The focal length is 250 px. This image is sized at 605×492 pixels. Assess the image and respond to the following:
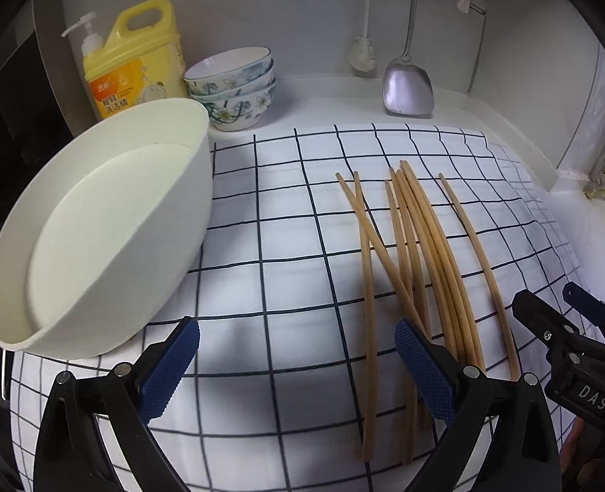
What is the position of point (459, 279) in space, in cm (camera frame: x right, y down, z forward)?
(12.3, 2.6, 16.2)

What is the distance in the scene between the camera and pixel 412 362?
0.292 ft

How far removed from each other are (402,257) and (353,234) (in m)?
0.043

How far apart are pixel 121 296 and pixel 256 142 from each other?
0.711 feet

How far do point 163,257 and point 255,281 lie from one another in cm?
6.7

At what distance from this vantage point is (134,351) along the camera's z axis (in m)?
0.133

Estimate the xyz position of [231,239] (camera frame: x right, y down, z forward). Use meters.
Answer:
(-0.056, -0.005, 0.188)

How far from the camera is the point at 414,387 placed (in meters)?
0.122

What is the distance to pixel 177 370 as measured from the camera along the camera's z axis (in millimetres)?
80

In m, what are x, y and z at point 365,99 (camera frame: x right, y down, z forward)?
(0.112, -0.259, 0.366)

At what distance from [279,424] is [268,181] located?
204 millimetres

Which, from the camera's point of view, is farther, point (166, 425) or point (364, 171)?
point (364, 171)

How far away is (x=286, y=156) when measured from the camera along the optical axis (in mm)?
249

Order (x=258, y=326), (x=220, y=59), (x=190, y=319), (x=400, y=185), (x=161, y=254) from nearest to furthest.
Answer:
1. (x=190, y=319)
2. (x=161, y=254)
3. (x=258, y=326)
4. (x=400, y=185)
5. (x=220, y=59)

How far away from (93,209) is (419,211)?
0.327 m

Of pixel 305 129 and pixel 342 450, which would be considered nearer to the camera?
pixel 342 450

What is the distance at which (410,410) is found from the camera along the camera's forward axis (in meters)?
0.113

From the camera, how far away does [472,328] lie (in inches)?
5.48

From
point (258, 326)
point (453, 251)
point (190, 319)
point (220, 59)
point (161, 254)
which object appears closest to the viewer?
point (190, 319)

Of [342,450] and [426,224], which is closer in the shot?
[342,450]

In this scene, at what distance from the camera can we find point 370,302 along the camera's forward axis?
157mm

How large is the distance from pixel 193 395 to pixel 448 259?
20.7 cm

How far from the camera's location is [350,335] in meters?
0.146
